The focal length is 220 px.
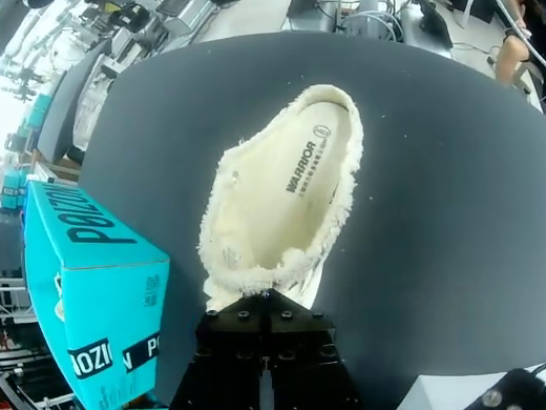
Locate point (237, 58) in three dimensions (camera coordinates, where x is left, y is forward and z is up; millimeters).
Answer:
(51, 281, 223)

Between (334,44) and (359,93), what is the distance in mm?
91

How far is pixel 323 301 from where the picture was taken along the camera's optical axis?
204 mm

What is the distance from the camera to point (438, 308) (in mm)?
162

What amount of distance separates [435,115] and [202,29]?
1948mm

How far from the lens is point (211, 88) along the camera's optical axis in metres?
0.287

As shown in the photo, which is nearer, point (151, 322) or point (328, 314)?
point (328, 314)

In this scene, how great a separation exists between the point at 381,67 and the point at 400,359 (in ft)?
1.099

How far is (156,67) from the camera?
354mm

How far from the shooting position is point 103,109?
1.379ft

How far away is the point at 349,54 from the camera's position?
0.740 ft

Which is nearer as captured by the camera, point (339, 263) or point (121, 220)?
point (339, 263)

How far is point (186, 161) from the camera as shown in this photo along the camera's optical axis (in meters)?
0.282

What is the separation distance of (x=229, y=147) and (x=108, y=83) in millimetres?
3029

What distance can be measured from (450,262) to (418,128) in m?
0.143

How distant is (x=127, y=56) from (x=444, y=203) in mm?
3025

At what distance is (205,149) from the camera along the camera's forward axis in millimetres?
274

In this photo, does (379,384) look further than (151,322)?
No

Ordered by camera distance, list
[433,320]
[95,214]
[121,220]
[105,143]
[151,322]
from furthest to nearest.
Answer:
1. [105,143]
2. [121,220]
3. [95,214]
4. [151,322]
5. [433,320]

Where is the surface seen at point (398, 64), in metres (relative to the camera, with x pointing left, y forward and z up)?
(-0.157, 0.204, 0.177)

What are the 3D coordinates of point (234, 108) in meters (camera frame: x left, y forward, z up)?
(0.049, 0.267, 0.126)

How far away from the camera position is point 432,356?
0.152 m

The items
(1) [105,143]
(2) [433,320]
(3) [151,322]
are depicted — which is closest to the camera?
(2) [433,320]
